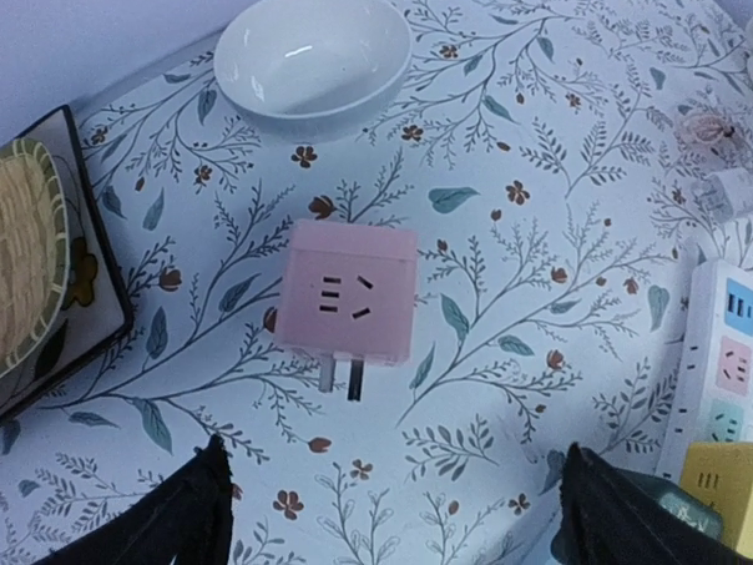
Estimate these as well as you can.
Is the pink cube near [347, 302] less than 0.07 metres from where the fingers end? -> no
